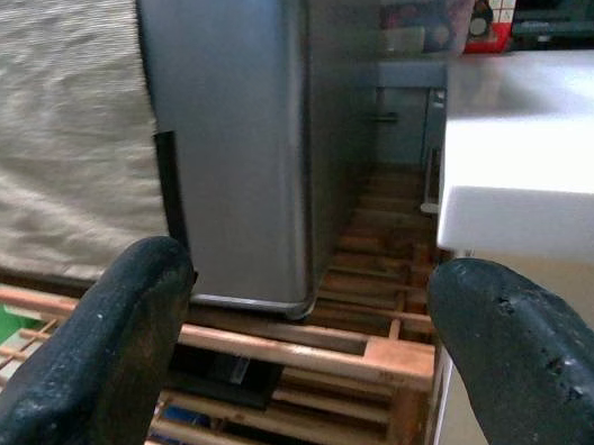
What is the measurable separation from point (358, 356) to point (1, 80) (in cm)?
31.7

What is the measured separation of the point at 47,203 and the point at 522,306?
35.9 cm

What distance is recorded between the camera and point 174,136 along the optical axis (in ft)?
0.97

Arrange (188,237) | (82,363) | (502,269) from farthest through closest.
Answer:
(188,237), (502,269), (82,363)

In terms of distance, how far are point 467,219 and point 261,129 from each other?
0.14 meters

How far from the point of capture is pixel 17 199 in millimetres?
355

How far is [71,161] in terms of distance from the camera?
1.051ft

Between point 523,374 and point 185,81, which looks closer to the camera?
point 523,374

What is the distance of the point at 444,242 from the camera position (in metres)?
0.20

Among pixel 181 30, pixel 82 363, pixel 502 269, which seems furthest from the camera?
pixel 181 30

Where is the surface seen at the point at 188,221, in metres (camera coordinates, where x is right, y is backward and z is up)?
(-0.078, -0.319, 0.001)

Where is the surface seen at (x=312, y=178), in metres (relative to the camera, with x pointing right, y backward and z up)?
(0.009, -0.306, 0.030)

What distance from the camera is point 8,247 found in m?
0.39

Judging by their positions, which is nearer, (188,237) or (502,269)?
(502,269)

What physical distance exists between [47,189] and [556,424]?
36.2 cm

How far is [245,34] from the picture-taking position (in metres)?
0.27

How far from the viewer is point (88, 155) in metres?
0.31

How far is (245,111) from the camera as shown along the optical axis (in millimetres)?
279

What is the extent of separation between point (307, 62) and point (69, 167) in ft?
0.62

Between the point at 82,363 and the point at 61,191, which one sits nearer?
the point at 82,363

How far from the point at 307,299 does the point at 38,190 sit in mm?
226

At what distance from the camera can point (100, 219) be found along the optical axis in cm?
33.7

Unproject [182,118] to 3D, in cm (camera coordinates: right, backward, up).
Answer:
(-7.3, -28.3, 6.6)
